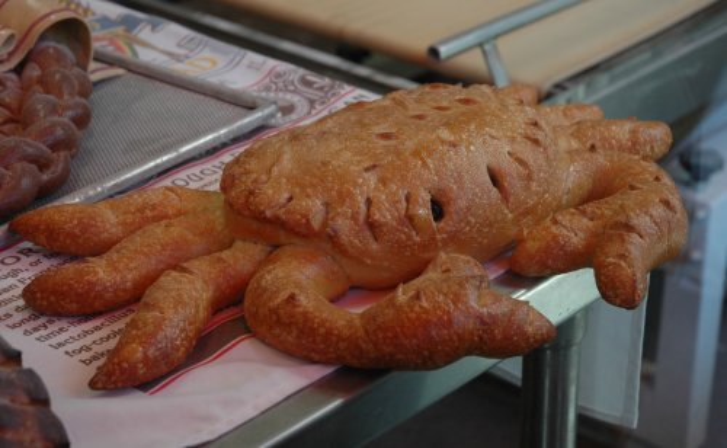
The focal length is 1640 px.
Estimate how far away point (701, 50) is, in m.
1.99
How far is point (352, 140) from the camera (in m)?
1.22
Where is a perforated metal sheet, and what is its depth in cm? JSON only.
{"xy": [149, 134], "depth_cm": 150.5}
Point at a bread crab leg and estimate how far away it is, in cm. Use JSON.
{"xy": [390, 322], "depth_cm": 110.9}
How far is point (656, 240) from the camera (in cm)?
119.4
